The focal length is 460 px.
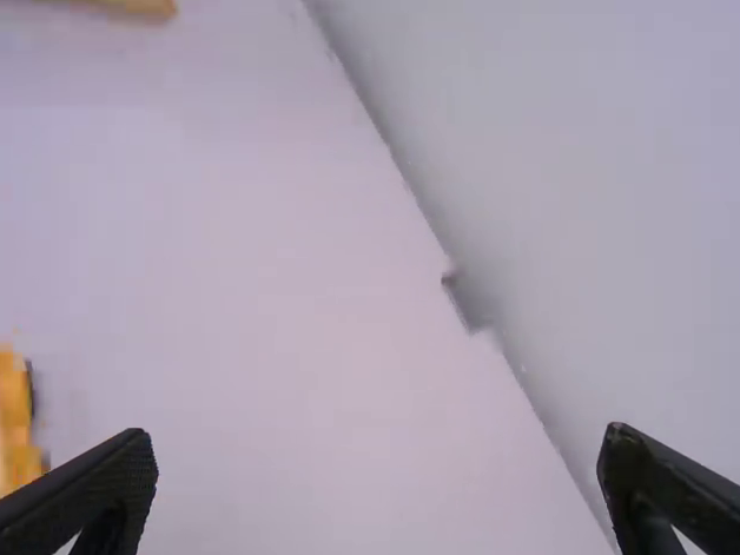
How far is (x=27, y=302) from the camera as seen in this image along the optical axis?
26.7 cm

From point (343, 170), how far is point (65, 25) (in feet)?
0.869

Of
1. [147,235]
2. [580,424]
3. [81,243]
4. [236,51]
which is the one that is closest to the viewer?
[81,243]

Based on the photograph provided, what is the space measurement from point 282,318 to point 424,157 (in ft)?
0.928

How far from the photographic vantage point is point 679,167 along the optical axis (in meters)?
0.347

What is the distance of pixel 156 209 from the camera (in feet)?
1.122

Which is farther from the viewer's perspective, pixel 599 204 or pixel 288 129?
pixel 288 129

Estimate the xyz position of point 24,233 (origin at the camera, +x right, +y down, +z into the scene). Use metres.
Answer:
(-0.214, -0.027, 0.285)

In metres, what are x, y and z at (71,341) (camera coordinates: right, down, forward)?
(-0.175, 0.037, 0.269)

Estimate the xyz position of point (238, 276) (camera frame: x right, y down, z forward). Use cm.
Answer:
(-9.9, -0.1, 35.0)

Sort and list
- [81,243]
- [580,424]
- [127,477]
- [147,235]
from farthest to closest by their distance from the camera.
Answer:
[580,424]
[147,235]
[81,243]
[127,477]

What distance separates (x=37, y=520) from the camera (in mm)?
64

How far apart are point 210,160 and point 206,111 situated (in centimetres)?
6.0

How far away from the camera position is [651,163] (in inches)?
14.22

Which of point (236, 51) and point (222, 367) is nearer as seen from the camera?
point (222, 367)

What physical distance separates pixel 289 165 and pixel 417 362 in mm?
219

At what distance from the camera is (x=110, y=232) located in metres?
0.315

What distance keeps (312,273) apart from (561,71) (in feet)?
0.924

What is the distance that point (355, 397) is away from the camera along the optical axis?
0.349 metres

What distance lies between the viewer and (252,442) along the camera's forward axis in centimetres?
29.3

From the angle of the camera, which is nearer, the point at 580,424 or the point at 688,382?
the point at 688,382

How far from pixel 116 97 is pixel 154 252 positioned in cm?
15.0

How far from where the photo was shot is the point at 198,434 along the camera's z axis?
0.915 feet
